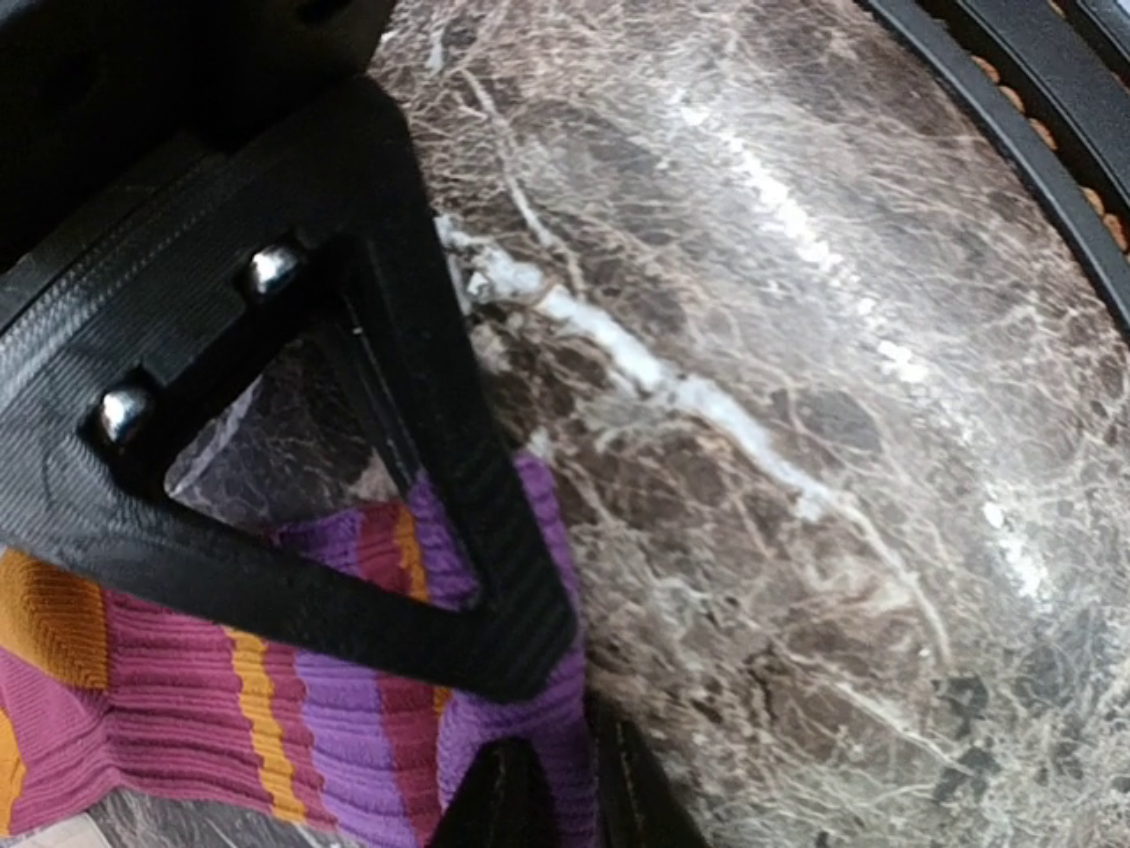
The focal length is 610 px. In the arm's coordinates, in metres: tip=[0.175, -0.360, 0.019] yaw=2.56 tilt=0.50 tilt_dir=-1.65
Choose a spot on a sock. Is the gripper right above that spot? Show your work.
Sock: pixel (128, 693)
Spot straight below the gripper: (564, 747)
Error right in the picture: about -0.103 m
Error up in the picture: about -0.007 m (as if seen from straight overhead; perspective puts the point's pixel above the landing spot)
Picture right, in the arm's axes = (cos(yaw), sin(yaw)) = (cos(2.56), sin(2.56)) = (-0.836, 0.549)
Picture up, in the arm's axes = (-sin(yaw), cos(yaw)) = (-0.549, -0.836)
Move = error right * picture right + error up * picture up = -0.103 * (-0.836, 0.549) + (-0.007) * (-0.549, -0.836) = (0.090, -0.051) m
Goal = tip + move = (0.175, -0.360) + (0.090, -0.051) = (0.265, -0.411) m
Distance to move = sqrt(0.090^2 + (-0.051)^2) = 0.103 m
Lined up (within 0.02 m)? 0.103 >= 0.02, so no
